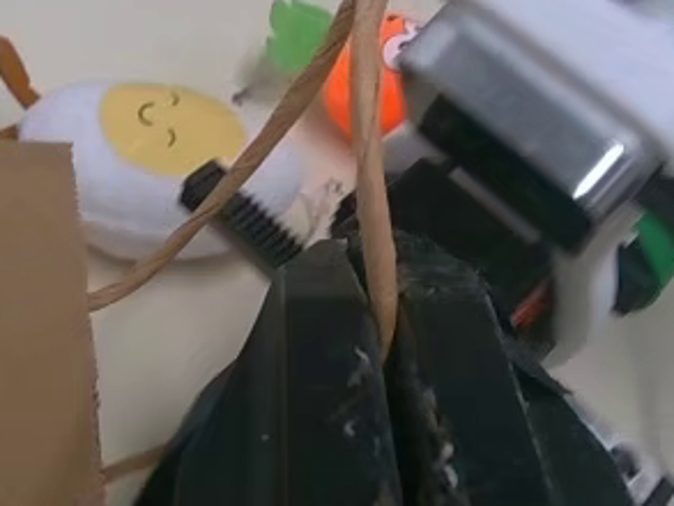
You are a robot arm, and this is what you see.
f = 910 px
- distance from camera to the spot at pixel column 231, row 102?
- Approximately 390 mm
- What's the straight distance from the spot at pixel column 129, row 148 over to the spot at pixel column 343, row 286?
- Approximately 225 mm
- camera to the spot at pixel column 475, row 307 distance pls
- Approximately 75 mm
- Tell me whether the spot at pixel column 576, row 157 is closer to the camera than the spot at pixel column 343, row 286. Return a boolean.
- False
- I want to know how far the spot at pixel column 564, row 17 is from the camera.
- Approximately 156 mm
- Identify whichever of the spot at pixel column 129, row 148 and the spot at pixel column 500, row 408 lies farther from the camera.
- The spot at pixel column 129, row 148
